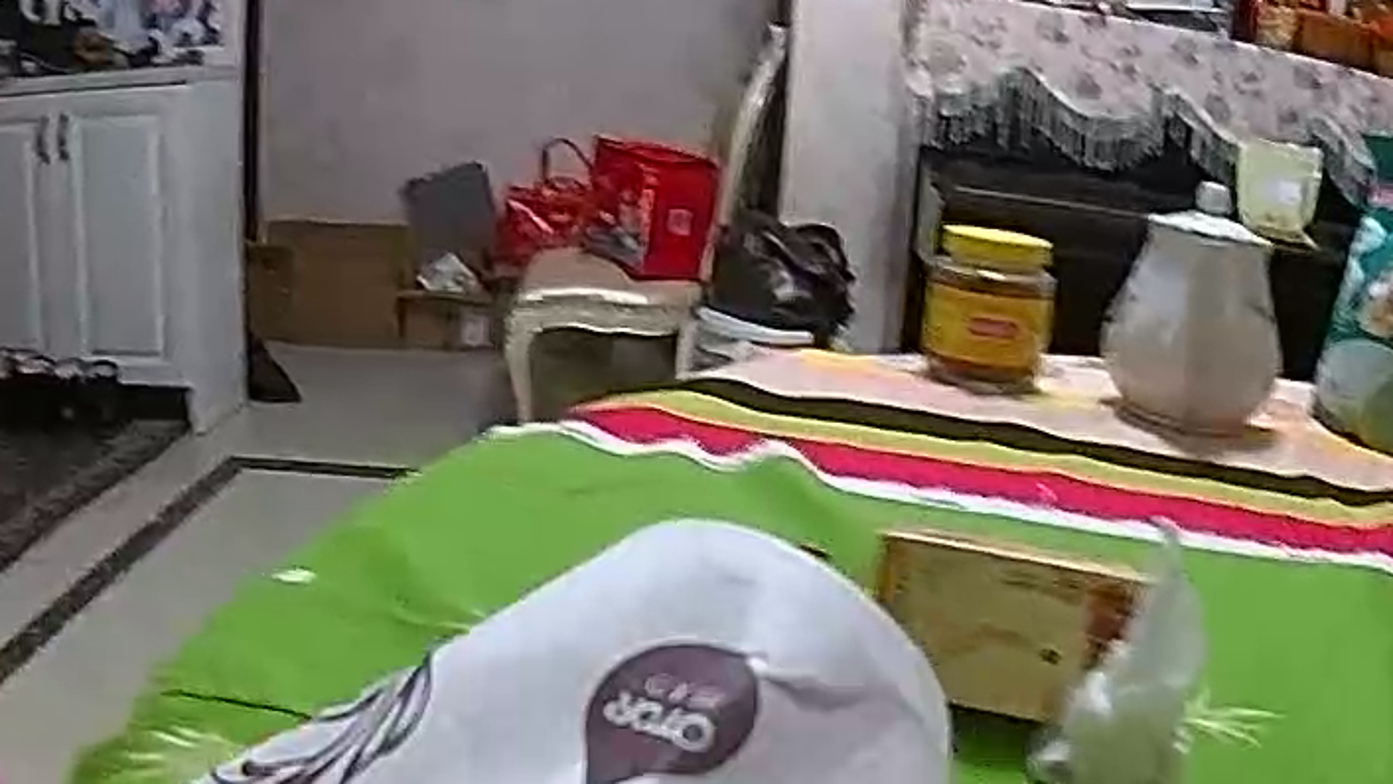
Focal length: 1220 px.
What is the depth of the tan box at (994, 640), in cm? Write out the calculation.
True size ≈ 5.3 cm
Edges: (981, 709), (1014, 546)
Size in the image = √((1014 - 981)² + (709 - 546)²) = 166 px
Depth = focal length · true size / size in the image = 1220 · 5.3 / 166 = 39.0 cm
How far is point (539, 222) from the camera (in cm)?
358.3
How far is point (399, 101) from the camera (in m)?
3.894
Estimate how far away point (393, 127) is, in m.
3.932
